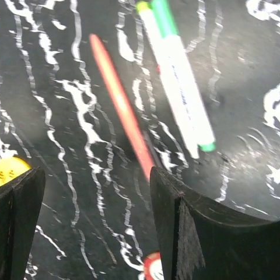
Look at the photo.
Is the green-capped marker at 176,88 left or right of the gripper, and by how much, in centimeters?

6.2 cm right

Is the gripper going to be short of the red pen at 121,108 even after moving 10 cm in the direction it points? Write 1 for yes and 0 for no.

0

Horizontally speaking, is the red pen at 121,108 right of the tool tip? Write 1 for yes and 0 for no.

1

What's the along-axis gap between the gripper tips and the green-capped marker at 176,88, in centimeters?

7.6 cm

